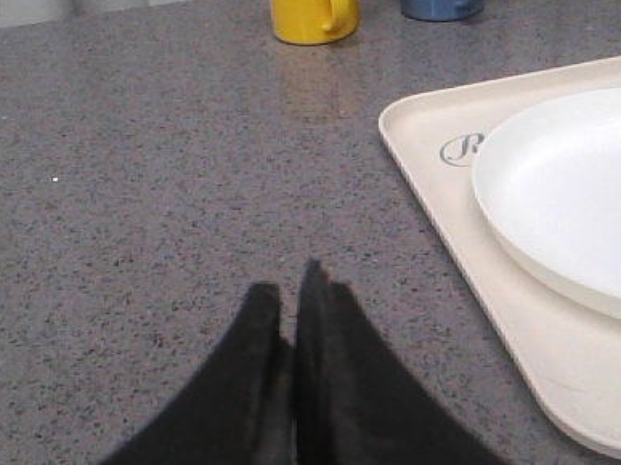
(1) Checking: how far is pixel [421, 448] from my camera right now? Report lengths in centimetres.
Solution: 8 cm
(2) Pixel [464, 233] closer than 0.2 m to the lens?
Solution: no
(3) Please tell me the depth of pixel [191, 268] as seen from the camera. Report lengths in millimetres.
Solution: 381 mm
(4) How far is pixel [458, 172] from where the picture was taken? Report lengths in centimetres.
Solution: 43 cm
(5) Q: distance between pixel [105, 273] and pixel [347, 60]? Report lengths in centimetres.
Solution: 27 cm
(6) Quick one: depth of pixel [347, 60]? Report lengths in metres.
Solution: 0.57 m
